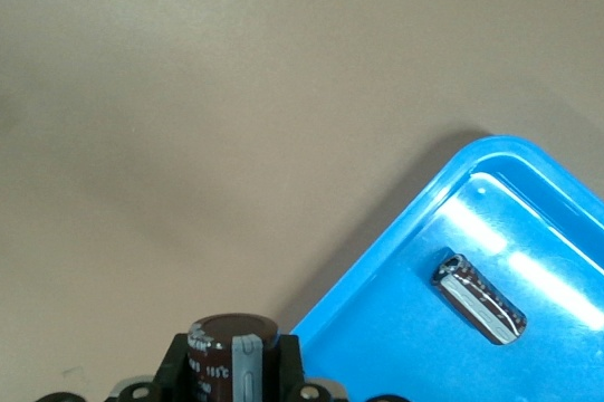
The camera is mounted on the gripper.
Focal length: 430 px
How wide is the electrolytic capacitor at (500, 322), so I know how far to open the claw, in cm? 2.8
